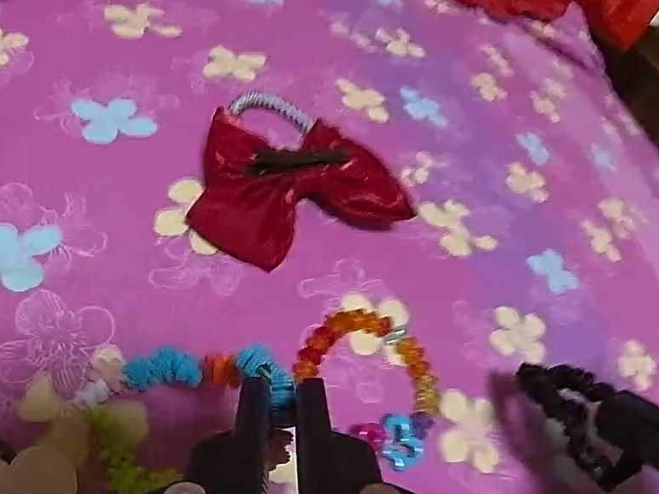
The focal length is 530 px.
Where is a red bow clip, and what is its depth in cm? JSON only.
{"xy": [254, 184], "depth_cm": 23.0}
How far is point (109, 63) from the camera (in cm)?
27.0
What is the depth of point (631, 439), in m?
0.166
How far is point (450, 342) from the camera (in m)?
0.245
